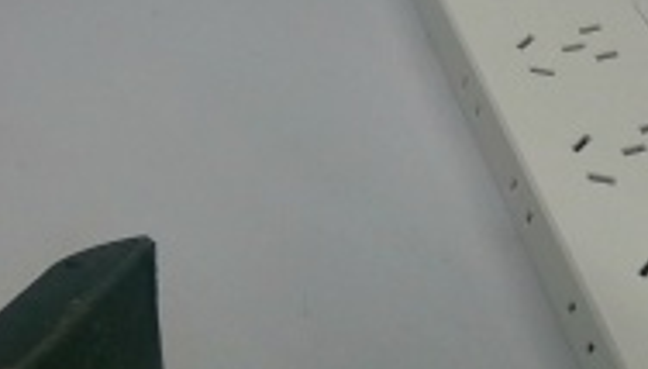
**Question:** From the camera's viewpoint, is point (67, 143) closer in than the power strip seen at (622, 163)?
a: No b: Yes
**Answer:** a

**Question:** How far away does point (515, 46) sit from the point where this was shot?
a: 9.7 in b: 24.4 in c: 15.4 in
**Answer:** a

**Question:** What's the camera-distance offset of point (577, 32) beyond point (129, 298)?
a: 3.1 in b: 6.4 in
**Answer:** b

**Question:** Report the depth value at point (553, 87).
a: 9.3 in b: 6.3 in
**Answer:** a

**Question:** Point (639, 160) — depth?
a: 5.8 in b: 8.6 in
**Answer:** b

**Question:** How far away does point (280, 218) sit from the point where this was shot?
a: 9.6 in b: 5.0 in c: 2.7 in d: 1.4 in
**Answer:** a

